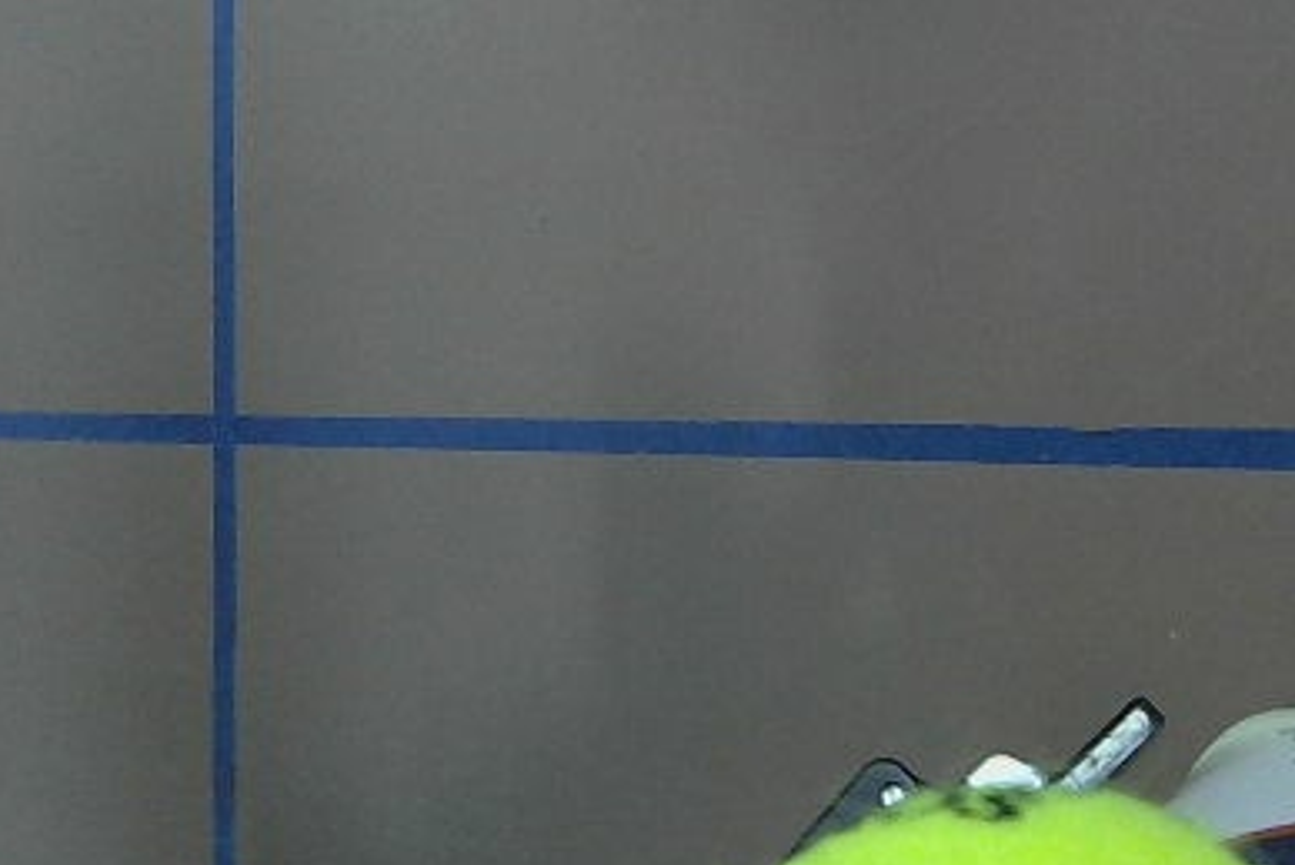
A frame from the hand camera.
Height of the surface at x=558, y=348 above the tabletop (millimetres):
0
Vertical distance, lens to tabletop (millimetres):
386
